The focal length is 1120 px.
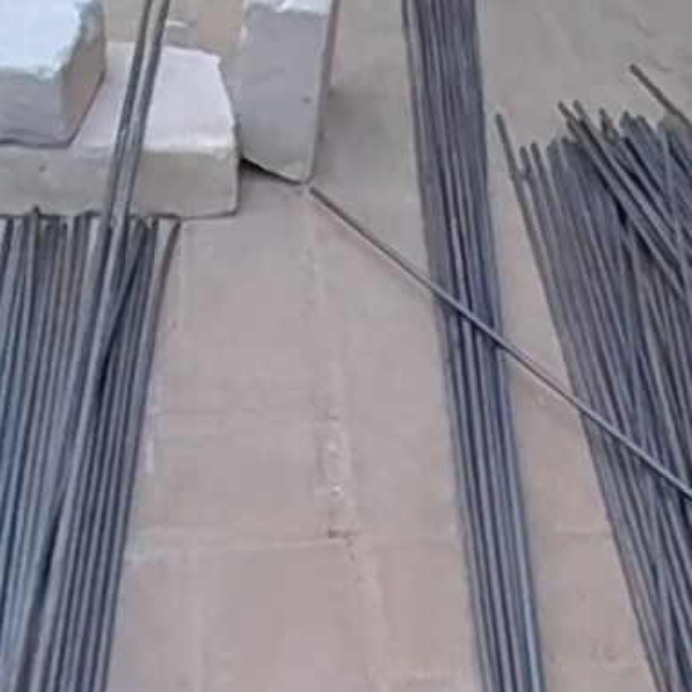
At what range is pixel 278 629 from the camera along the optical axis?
2.188 ft

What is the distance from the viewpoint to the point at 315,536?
2.385ft

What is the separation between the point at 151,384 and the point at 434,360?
215 mm

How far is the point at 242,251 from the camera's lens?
3.182ft

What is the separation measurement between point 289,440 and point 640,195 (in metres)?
0.44

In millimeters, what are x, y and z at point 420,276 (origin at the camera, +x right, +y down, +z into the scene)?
(61, -57, 923)

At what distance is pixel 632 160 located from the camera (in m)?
1.07

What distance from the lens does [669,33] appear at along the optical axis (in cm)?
134.6

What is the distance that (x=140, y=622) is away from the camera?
0.67m

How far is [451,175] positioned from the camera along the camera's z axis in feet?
3.50

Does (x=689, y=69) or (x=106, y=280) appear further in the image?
(x=689, y=69)

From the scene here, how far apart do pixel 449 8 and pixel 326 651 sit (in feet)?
3.15

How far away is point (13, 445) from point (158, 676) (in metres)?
0.22

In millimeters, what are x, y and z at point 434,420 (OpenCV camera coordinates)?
(65, 54, 810)

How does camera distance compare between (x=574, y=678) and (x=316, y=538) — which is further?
(x=316, y=538)

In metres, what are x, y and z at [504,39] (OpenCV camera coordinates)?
(0.193, -0.374, 1.374)

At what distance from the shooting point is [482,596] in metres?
0.68

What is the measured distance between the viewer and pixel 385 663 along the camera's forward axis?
65.0 cm

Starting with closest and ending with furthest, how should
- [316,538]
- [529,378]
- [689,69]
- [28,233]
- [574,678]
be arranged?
[574,678] → [316,538] → [529,378] → [28,233] → [689,69]

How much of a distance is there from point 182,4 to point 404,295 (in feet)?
2.08

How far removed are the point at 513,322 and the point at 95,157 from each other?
38.8 cm

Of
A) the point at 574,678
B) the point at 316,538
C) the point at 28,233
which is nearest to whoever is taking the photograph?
the point at 574,678
